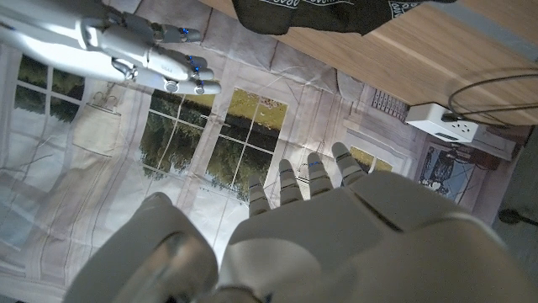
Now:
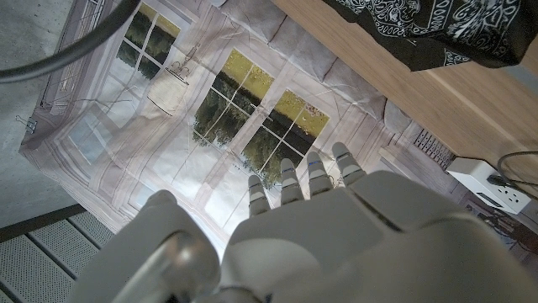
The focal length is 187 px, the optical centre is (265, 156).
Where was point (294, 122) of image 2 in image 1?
[253, 120]
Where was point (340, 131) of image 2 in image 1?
[302, 116]
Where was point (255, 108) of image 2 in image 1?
[207, 118]
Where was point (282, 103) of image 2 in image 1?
[235, 105]
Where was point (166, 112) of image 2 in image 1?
[102, 154]
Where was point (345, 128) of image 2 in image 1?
[305, 111]
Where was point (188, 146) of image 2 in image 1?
[141, 185]
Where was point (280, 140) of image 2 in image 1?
[244, 145]
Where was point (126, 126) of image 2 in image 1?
[56, 187]
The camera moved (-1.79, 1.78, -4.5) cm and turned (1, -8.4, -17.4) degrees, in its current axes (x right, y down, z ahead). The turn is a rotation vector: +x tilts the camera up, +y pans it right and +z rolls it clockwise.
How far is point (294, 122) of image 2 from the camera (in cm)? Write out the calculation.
Same point in image 1: (253, 120)
Lens distortion: small
Without the rotation = (253, 120) rotated by (-1, 8.4, 17.4) degrees = (291, 125)
Disparity in x = 291 − 294 = -3 px, too small to triangulate
Depth by eye ≈ 52.9 cm
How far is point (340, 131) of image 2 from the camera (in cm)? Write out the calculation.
Same point in image 1: (302, 116)
Lens distortion: small
Without the rotation = (302, 116) rotated by (-1, 8.4, 17.4) degrees = (341, 135)
Disparity in y = 135 − 131 = 4 px, too small to triangulate
Depth by eye ≈ 51.1 cm
